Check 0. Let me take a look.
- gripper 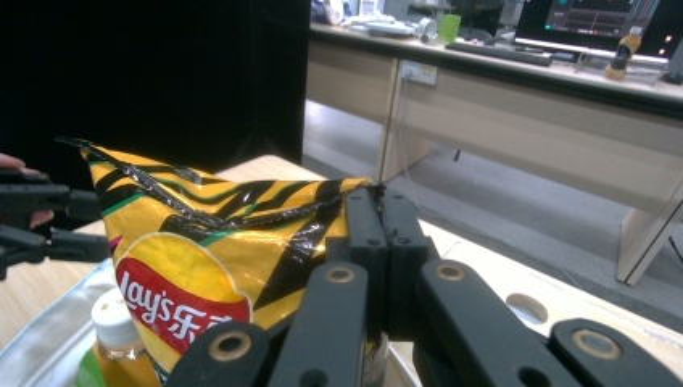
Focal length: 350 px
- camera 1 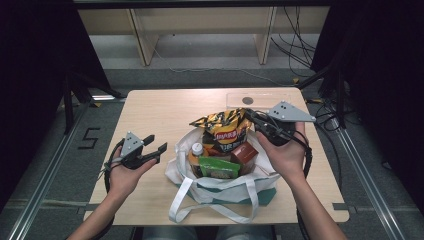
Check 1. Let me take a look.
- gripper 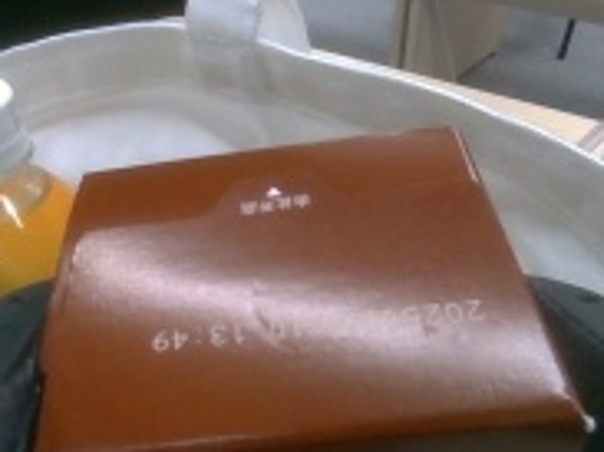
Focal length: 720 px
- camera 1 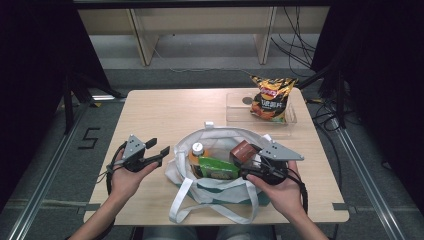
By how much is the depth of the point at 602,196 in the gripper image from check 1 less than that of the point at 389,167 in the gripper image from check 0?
5.7 feet
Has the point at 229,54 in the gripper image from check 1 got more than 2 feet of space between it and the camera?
No
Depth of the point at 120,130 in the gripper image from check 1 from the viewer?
Approximately 0.8 feet
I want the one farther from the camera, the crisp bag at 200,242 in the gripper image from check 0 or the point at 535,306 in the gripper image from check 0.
The point at 535,306 in the gripper image from check 0
